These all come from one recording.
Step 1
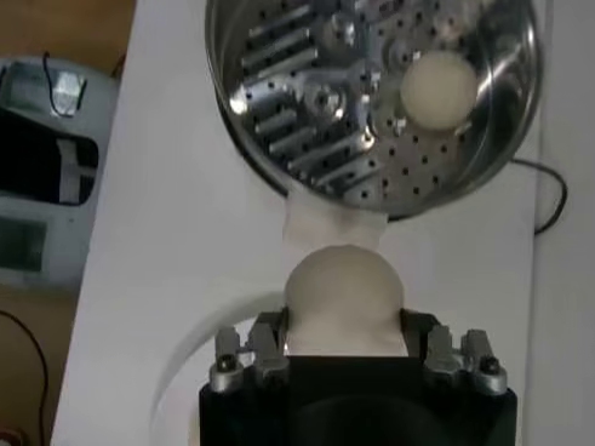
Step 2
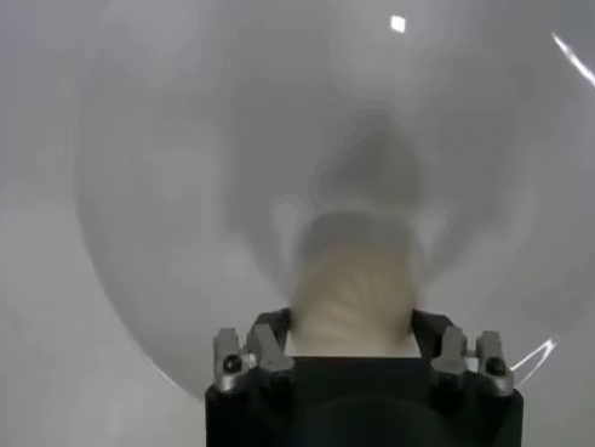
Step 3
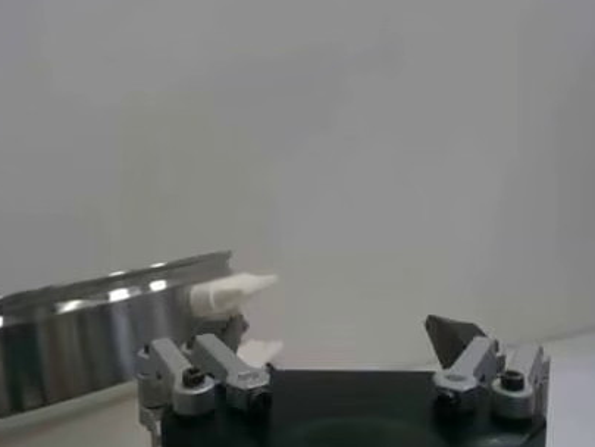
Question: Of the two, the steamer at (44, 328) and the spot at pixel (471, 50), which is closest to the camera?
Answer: the steamer at (44, 328)

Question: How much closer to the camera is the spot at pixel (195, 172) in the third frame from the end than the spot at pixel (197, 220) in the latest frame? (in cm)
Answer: 23.1 cm

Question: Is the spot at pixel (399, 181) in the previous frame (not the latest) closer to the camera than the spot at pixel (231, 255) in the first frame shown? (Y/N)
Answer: Y

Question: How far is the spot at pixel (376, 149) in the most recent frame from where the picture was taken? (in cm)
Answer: approx. 71.4 cm

